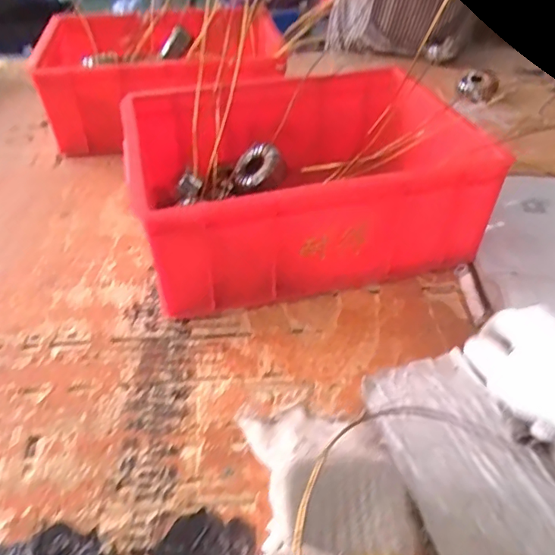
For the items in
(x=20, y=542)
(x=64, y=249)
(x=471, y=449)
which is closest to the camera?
(x=20, y=542)

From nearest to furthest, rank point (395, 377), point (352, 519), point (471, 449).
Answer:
point (352, 519) < point (471, 449) < point (395, 377)

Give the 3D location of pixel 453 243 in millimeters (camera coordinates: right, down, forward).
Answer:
(209, -41, 598)

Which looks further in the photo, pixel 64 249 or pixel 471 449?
pixel 64 249

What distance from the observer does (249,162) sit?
0.666 meters

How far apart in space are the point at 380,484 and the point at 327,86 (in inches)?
22.79

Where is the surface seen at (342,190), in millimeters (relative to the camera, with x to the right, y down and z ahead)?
(65, -87, 502)

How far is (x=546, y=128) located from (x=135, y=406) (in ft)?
2.675

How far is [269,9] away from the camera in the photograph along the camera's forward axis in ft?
3.074

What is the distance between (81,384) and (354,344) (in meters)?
0.283

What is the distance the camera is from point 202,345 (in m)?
0.540

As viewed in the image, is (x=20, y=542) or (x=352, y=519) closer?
(x=352, y=519)

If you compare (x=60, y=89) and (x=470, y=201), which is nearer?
(x=470, y=201)

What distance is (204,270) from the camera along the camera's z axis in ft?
1.755

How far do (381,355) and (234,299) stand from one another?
0.173 m

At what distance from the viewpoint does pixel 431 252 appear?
596 millimetres

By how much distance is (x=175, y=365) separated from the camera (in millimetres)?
520

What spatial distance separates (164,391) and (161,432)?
45 millimetres

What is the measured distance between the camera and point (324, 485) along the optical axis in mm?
308

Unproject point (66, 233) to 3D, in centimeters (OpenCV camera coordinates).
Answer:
(-28.8, -6.1, 68.6)

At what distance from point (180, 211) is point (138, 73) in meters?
0.391

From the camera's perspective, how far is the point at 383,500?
0.993 feet

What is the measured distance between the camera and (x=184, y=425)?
46.8cm
